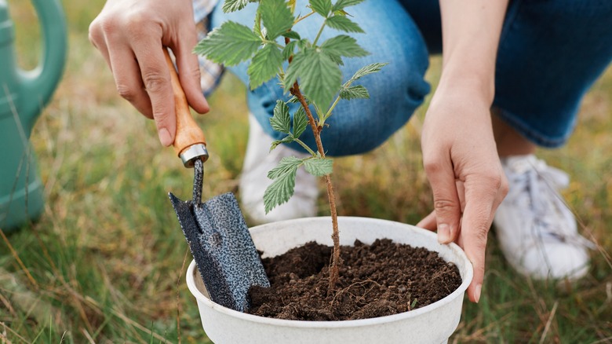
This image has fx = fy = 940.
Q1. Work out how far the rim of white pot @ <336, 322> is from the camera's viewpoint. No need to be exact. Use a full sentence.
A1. Relative to the camera, the rim of white pot @ <336, 322> sits at a depth of 2 feet.

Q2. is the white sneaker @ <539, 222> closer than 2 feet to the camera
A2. no

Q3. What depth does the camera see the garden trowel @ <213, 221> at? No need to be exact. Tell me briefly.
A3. The depth at the garden trowel @ <213, 221> is 3 feet.

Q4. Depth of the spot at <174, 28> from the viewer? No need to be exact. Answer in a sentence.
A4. The distance between the camera and the spot at <174, 28> comes out to 3 feet.

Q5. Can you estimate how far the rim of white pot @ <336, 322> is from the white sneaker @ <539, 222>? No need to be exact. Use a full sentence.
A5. The vector from the white sneaker @ <539, 222> to the rim of white pot @ <336, 322> has a length of 2 feet.

